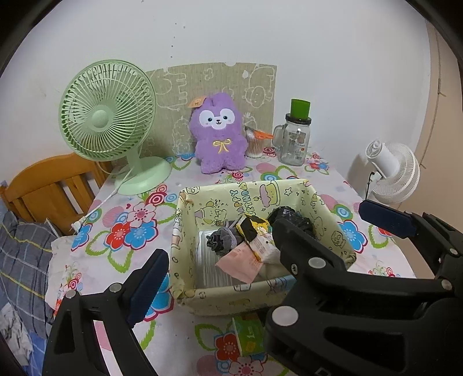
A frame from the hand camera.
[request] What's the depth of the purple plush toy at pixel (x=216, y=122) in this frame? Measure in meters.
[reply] 0.413
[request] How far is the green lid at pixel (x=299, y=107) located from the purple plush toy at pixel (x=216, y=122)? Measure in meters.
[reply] 0.219
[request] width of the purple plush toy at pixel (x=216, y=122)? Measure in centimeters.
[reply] 12.1
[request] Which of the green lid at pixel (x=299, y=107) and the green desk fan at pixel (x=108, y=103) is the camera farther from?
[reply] green lid
